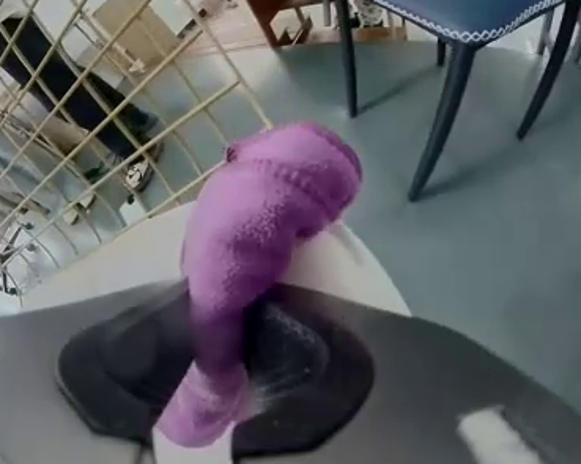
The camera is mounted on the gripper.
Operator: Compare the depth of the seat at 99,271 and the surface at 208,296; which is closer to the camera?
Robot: surface at 208,296
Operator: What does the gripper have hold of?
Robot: A purple piece of fabric
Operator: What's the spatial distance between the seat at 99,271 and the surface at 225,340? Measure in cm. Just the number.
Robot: 17.8
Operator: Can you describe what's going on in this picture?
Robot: A gripper is holding up a bunched purple cloth, with a gold-coloured wire grid, a dark blue chair and a person's legs in the background.
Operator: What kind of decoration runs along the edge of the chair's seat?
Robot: A white zigzag-like trim
